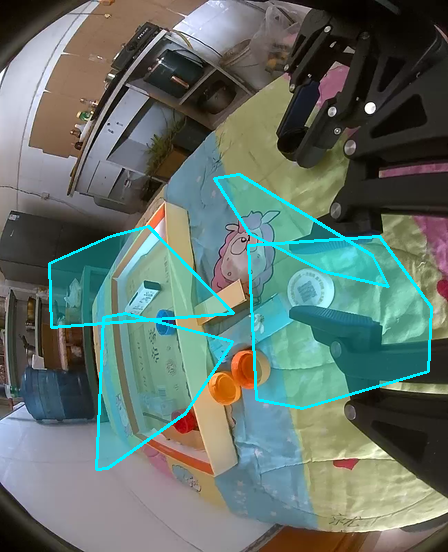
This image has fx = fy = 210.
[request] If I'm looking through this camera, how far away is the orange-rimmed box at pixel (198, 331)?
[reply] ~191 millimeters
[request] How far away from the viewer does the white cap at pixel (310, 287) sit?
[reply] ~126 millimeters
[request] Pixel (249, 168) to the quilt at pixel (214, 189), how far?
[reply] ~52 millimeters
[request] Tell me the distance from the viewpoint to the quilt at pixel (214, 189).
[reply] ~224 millimeters
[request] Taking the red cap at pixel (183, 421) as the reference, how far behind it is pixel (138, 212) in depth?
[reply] ~1601 millimeters
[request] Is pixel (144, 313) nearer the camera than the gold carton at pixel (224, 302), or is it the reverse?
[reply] the gold carton at pixel (224, 302)
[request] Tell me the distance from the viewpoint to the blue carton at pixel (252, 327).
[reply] ~153 millimeters
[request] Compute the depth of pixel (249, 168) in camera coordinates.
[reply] ~191 millimeters
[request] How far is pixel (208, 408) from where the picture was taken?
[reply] ~159 millimeters
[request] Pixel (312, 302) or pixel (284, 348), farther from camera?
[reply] pixel (284, 348)
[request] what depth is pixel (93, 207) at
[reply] ~1762 millimeters
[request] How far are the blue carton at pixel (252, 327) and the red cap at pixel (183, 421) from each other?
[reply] ~157 millimeters
